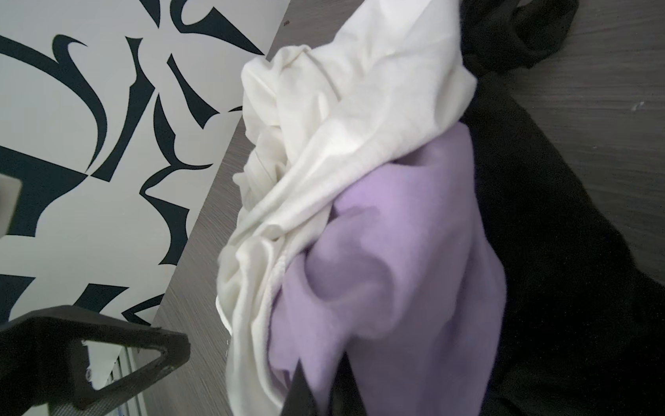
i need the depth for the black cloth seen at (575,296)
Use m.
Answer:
It's roughly 0.122 m from the lens.
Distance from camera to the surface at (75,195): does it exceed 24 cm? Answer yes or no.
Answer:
Yes.
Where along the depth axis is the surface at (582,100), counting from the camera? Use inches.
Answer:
Looks like 6.8 in.
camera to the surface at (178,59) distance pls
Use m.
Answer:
Around 0.441 m.
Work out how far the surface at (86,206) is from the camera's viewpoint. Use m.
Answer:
Estimated at 0.414 m.
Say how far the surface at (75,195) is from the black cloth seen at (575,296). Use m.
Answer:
They're about 0.584 m apart.
